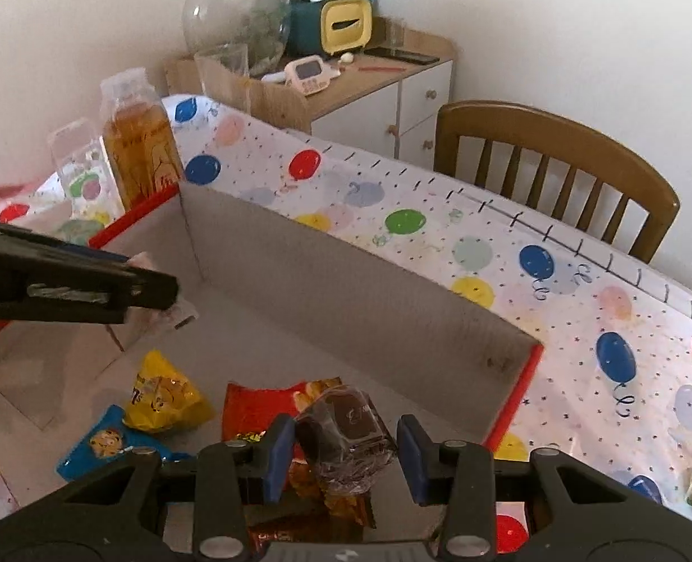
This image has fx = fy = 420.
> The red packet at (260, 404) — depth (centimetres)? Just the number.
21.5
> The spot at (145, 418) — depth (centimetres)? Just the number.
23.4
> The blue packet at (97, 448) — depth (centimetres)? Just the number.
21.3
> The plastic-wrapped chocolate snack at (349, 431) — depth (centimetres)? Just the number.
13.0
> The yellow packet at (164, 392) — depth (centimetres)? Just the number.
24.6
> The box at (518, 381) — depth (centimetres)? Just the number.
17.4
